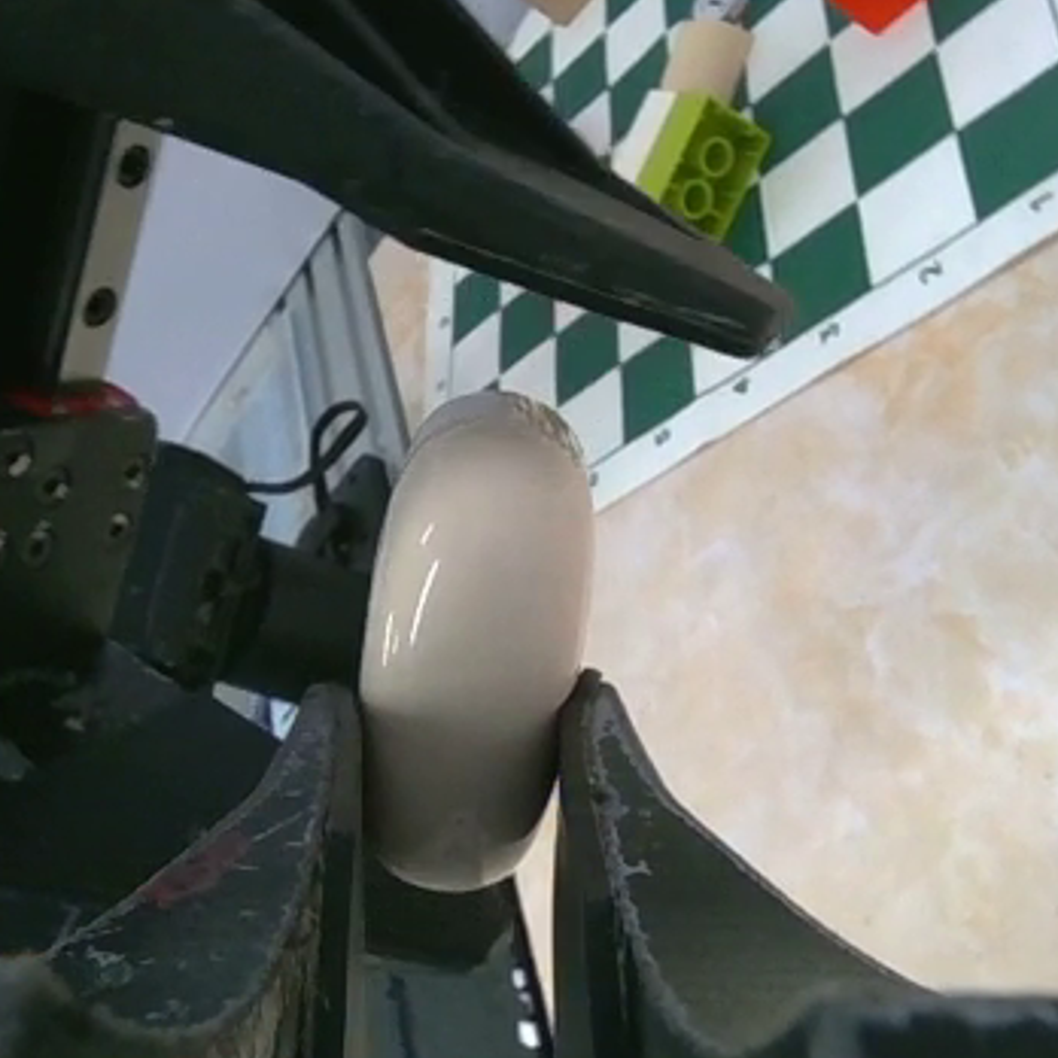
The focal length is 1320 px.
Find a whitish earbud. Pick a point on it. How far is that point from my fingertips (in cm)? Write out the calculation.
Where the fingertips would meet: at (479, 711), depth ≈ 14.9 cm
Whitish earbud: at (481, 573), depth ≈ 12.8 cm
Ahead = object depth − fingertip depth = 12.8 − 14.9 = -2.1 cm
Right of the fingertips ≈ 0.1 cm
Down from the fingertips ≈ -1.6 cm
Total distance = √(ahead² + right² + down²) = √((-2.1)² + 0.1² + (-1.6)²) = 2.6 cm
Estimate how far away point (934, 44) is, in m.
0.409
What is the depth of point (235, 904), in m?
0.084
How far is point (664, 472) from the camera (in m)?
0.451
